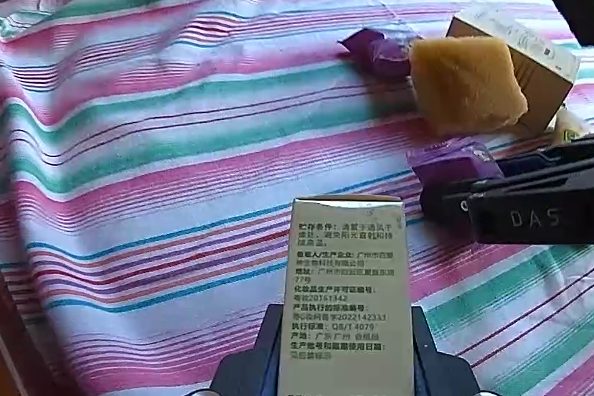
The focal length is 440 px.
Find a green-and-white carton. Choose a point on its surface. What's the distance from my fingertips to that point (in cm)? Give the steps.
Where the fingertips would meet: pixel (340, 316), depth ≈ 13.1 cm
Green-and-white carton: pixel (347, 331), depth ≈ 9.6 cm
Forward = object depth - fingertip depth = 9.6 - 13.1 = -3.5 cm
Right of the fingertips ≈ 0.2 cm
Down from the fingertips ≈ -0.5 cm
Total distance = √(forward² + right² + down²) = √((-3.5)² + 0.2² + (-0.5)²) = 3.5 cm
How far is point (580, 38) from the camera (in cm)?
11.9
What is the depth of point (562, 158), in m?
0.208
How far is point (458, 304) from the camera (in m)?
0.199
